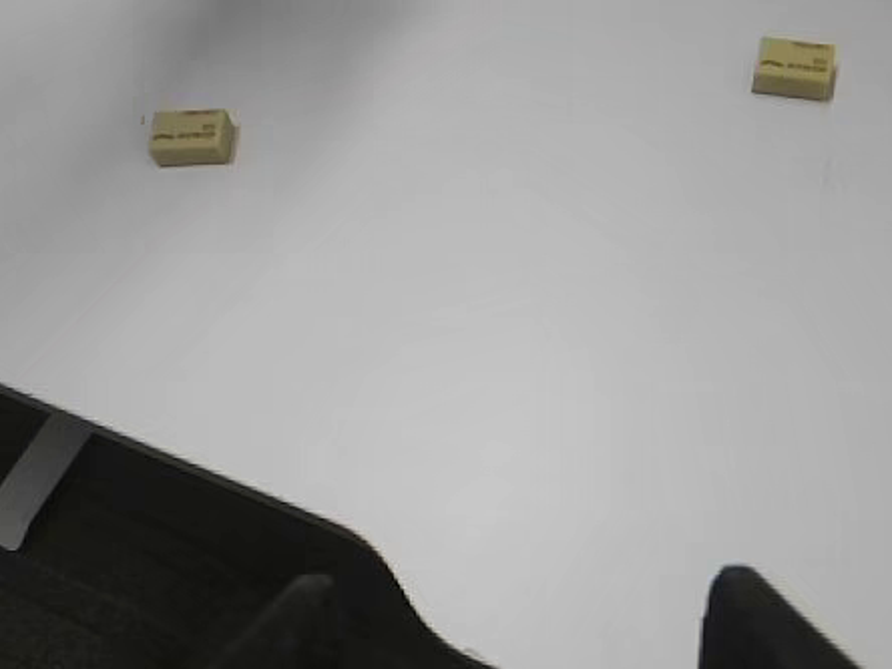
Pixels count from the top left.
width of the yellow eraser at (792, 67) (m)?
Around 0.022 metres
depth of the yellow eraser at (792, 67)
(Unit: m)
Around 0.414 metres
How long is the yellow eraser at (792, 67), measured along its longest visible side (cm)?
Around 3.2 centimetres
